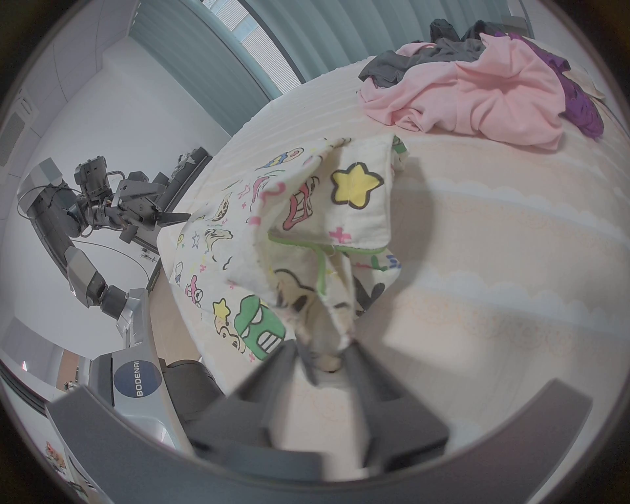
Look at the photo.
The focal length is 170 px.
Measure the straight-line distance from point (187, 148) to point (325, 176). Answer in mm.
3073 mm.
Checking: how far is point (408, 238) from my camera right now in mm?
107 mm.
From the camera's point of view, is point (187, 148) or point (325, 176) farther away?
Point (187, 148).
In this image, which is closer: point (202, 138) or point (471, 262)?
Point (471, 262).
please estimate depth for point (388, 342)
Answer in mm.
86 mm.
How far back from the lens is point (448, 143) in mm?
123 mm.
